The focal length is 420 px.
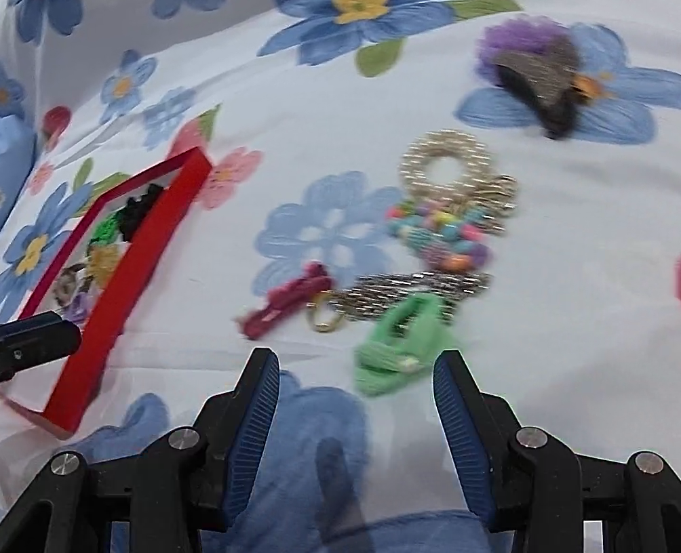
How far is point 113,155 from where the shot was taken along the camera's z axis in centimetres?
56.5

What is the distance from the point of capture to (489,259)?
19.8cm

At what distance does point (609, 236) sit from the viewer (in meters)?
0.17

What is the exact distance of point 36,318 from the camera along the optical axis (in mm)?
223

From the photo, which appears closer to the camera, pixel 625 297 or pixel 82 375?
pixel 625 297

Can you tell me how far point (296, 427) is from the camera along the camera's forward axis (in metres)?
0.17

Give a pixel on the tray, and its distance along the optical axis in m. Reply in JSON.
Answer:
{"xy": [119, 300], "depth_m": 0.289}

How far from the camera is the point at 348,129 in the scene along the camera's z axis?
0.32 metres

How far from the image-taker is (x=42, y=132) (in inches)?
27.88

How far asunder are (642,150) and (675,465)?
17.2 cm

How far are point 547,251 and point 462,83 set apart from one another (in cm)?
18.4

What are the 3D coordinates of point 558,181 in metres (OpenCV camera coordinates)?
(0.119, -0.051, 0.202)

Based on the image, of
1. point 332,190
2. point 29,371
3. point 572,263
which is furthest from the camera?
point 29,371

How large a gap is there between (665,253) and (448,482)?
5.50 inches

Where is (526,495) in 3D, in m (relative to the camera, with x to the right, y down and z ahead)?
(0.035, 0.042, 0.066)

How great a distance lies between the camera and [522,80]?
0.790 feet

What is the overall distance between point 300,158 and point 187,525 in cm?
29.9

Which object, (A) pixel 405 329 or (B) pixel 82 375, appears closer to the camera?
(A) pixel 405 329
